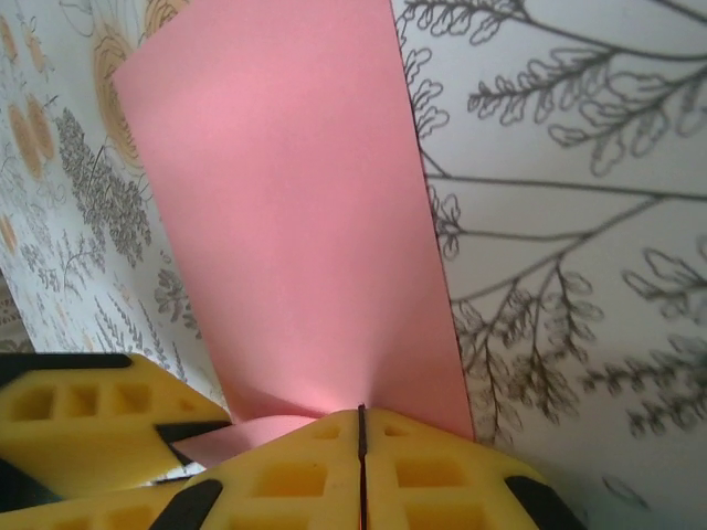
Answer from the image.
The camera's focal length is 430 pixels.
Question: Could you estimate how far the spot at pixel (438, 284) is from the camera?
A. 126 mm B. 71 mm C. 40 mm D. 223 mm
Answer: B

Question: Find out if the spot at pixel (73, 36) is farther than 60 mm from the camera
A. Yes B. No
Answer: A

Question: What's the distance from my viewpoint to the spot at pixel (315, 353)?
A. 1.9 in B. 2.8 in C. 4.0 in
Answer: C

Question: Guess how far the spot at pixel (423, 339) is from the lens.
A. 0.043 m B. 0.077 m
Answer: B

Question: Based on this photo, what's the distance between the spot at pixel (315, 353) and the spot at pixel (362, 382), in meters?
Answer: 0.015 m

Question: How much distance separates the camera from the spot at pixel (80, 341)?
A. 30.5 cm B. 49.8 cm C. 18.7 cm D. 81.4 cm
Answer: A

